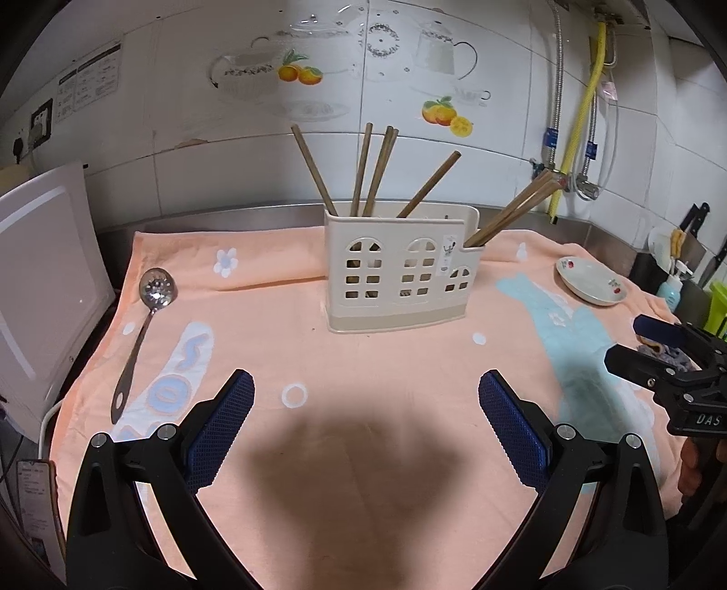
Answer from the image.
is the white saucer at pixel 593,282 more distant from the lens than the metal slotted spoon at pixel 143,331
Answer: yes
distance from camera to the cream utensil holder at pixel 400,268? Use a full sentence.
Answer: The depth of the cream utensil holder at pixel 400,268 is 30.0 cm.
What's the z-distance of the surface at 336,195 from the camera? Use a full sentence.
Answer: Relative to the camera, the surface at 336,195 sits at a depth of 42.4 cm.
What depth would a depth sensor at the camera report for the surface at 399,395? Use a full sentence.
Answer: The surface at 399,395 is at a depth of 26.1 cm.
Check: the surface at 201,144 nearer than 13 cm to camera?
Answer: no
